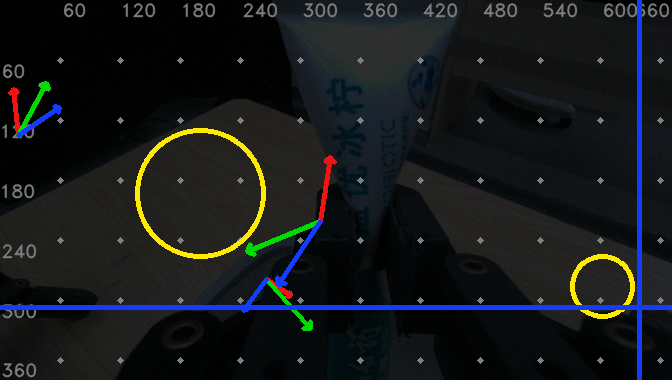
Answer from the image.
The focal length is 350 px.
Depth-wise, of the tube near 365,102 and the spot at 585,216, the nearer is the tube near 365,102.
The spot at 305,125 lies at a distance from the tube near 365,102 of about 0.41 m.
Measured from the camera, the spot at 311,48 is 0.07 m away.
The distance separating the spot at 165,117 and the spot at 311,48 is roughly 1.71 m.
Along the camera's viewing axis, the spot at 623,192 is 1.27 m out.
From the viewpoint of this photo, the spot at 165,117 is 1.57 m away.
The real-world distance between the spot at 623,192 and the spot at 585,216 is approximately 0.24 m.
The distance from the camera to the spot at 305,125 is 0.47 m.
